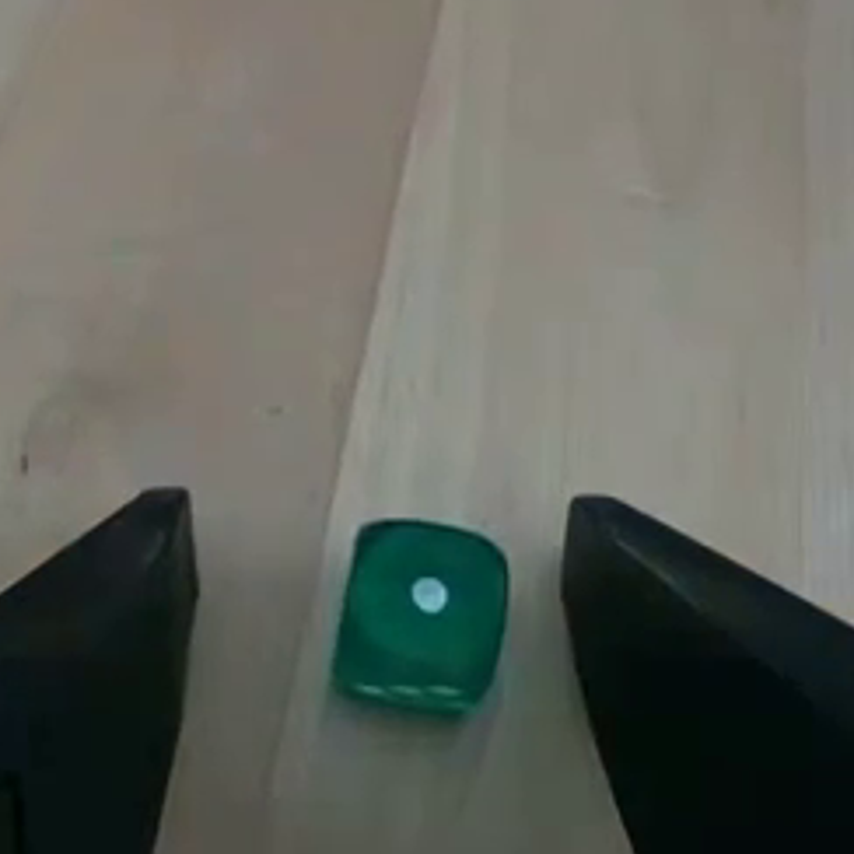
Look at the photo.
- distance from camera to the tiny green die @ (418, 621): 10 centimetres
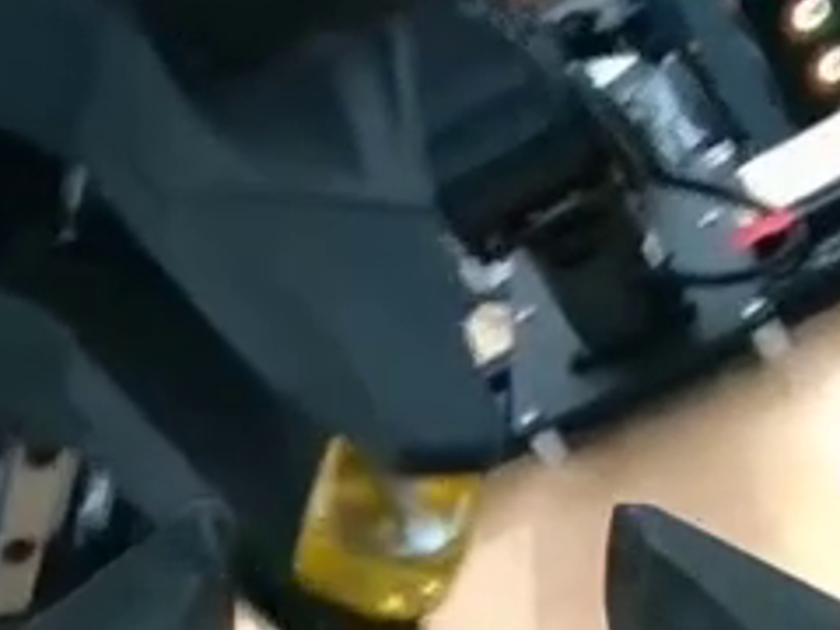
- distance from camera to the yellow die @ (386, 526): 10 centimetres
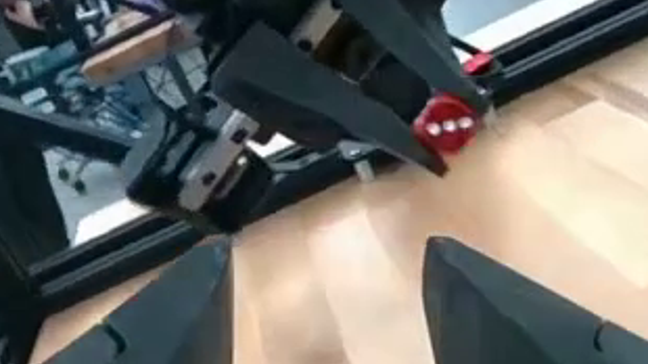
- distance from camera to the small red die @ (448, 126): 18 centimetres
